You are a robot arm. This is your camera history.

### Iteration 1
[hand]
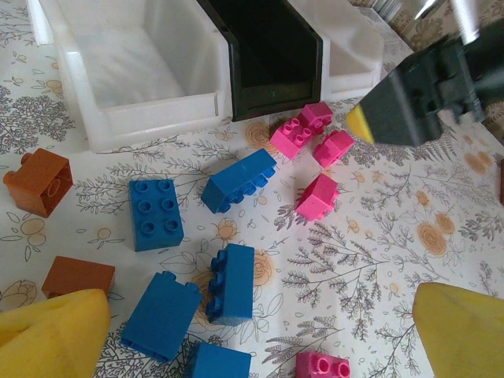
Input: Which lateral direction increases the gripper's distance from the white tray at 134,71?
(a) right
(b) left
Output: (a)

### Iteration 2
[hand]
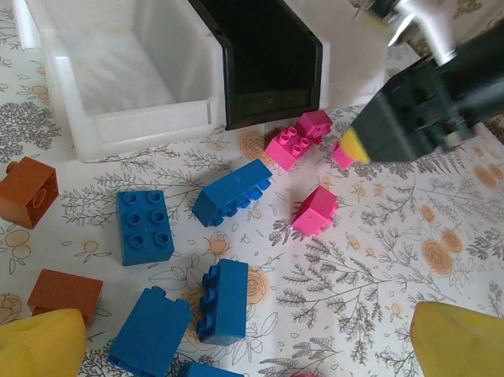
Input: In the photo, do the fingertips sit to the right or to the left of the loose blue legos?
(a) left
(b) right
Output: (b)
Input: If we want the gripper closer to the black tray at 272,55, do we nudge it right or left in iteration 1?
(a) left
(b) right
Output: (b)

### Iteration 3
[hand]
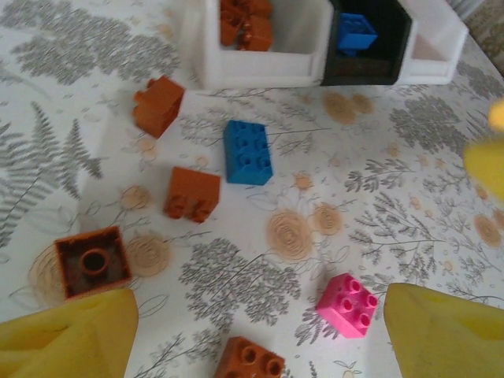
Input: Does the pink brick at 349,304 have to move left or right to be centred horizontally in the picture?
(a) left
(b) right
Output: (a)
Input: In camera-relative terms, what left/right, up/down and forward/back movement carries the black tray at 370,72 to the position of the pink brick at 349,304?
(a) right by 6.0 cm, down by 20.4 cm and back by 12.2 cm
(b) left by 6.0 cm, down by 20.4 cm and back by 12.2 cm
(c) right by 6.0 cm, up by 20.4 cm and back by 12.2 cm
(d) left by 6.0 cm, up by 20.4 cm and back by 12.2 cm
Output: (b)
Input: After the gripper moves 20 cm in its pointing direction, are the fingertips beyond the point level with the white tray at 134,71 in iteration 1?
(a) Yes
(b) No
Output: (b)
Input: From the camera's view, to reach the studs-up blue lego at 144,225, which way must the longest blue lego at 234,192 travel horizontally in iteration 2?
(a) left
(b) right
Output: (a)
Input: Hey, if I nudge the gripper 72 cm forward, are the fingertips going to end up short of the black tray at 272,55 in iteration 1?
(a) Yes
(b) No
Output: (b)
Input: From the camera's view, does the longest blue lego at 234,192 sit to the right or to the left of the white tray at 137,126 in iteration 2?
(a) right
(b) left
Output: (a)
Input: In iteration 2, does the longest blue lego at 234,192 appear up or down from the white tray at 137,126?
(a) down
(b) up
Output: (a)
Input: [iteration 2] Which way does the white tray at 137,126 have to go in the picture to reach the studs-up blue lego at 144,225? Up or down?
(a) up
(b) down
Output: (b)
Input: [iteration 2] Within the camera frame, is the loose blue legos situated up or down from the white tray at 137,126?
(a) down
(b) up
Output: (a)
